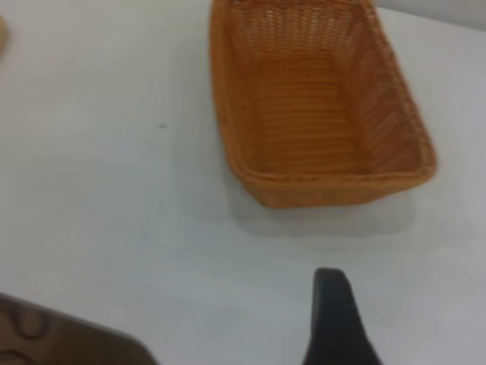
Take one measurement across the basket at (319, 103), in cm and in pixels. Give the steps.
True span ≈ 20.0 cm
Edges: (215, 105), (412, 97)
Span in pixels = sqrt((412 - 215)^2 + (105 - 97)^2) = 197 px
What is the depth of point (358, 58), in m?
0.562
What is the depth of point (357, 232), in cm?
48.5
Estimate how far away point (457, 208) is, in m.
0.504
